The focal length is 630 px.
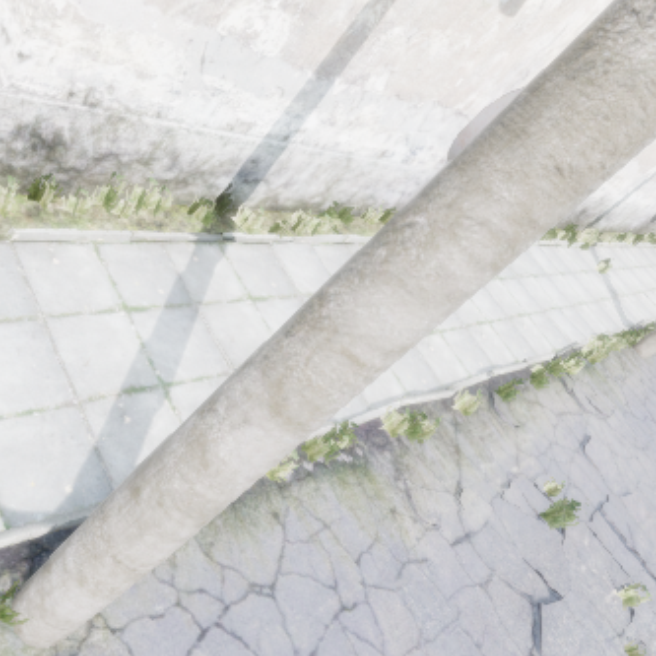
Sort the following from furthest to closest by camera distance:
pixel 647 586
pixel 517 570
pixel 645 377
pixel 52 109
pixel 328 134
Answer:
pixel 645 377
pixel 647 586
pixel 328 134
pixel 517 570
pixel 52 109

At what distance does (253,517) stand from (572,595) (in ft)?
16.4

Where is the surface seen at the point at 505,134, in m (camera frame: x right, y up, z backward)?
(0.54, 0.60, -1.99)

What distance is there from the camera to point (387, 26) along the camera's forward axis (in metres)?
7.90

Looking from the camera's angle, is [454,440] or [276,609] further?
[454,440]

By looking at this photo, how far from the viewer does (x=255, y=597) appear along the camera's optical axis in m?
5.79

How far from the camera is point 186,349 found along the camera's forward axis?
7.07m

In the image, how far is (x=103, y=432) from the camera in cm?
575

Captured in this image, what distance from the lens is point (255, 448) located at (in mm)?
2836

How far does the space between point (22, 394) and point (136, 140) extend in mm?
3324

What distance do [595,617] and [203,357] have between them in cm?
634

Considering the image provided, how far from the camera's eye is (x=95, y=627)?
15.5 feet

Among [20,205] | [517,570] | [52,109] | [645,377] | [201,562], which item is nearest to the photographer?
[201,562]

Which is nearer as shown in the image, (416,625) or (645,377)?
(416,625)

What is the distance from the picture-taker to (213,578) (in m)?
5.63

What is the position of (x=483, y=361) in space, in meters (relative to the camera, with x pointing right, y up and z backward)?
(2.71, -0.57, -11.66)

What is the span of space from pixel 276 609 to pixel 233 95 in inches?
222

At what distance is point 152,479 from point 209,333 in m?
4.33

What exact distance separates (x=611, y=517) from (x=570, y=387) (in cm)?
306

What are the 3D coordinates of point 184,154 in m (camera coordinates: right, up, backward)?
(-1.86, 2.22, -7.80)

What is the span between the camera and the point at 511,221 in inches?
80.9

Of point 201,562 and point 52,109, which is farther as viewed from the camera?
point 52,109

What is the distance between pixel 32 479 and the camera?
5049 millimetres
